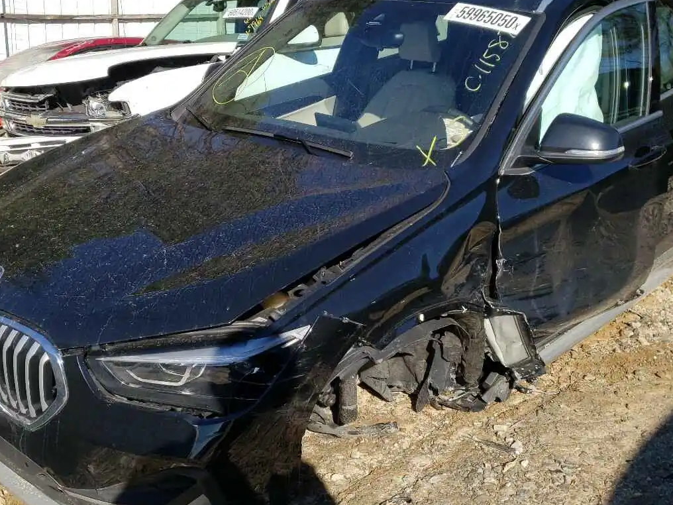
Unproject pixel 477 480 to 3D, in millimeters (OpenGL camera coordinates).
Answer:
(558, -902, -3587)

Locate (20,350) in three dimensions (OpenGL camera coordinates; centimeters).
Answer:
(-96, -30, -274)

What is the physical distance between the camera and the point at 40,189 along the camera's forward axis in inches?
141

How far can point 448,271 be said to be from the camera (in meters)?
3.18

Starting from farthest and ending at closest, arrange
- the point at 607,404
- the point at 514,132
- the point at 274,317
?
the point at 607,404
the point at 514,132
the point at 274,317

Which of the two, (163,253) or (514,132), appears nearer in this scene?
(163,253)

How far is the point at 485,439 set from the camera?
3890mm

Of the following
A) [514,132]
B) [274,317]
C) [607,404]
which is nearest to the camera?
[274,317]

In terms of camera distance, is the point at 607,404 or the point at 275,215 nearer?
the point at 275,215

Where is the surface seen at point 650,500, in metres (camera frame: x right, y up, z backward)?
(1.20, -0.95, -3.46)

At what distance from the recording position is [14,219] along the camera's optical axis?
3.34 meters

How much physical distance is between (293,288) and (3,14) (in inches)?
435

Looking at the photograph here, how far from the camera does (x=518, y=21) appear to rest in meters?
3.75

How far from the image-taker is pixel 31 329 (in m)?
2.72

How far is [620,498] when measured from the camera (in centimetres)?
348

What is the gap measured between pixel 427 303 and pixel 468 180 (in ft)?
1.69

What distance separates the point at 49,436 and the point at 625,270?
8.86ft

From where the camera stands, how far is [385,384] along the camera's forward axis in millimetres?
3408

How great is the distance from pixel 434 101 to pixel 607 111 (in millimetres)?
947

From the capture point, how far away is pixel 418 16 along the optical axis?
4004 mm

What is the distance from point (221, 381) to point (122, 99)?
513cm

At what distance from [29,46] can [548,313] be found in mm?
10917

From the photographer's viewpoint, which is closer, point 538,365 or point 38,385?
point 38,385
